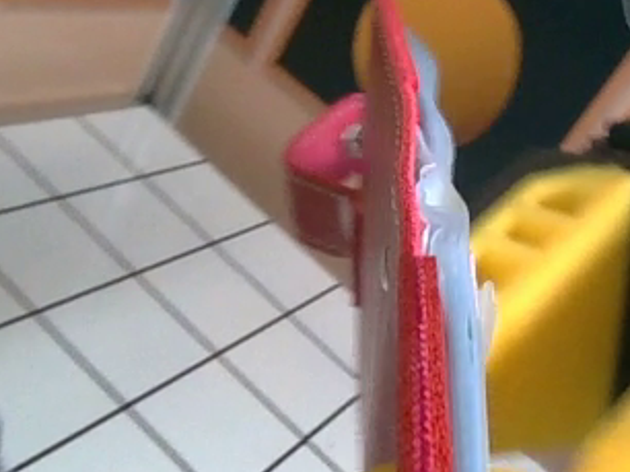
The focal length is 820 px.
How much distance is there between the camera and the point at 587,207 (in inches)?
5.72

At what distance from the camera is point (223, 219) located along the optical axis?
0.831 m

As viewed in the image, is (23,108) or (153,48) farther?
(153,48)

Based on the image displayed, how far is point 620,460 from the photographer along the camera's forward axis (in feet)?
0.328

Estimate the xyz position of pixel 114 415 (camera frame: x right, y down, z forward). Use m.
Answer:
(-0.137, 0.124, 0.593)

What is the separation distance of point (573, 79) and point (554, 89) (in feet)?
0.066

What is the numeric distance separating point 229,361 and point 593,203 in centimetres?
56.1

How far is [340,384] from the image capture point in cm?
72.4

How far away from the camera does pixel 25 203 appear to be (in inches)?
28.20

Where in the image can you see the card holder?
(421,332)

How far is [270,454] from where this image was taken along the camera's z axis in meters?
0.628

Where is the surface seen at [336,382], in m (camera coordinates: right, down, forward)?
(0.021, 0.128, 0.723)

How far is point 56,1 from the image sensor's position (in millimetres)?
781

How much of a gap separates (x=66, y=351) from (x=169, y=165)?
0.286 m

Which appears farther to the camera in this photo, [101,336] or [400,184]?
[101,336]

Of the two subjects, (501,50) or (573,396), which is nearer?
(573,396)

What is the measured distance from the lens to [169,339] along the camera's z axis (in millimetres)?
673

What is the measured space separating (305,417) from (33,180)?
0.313m
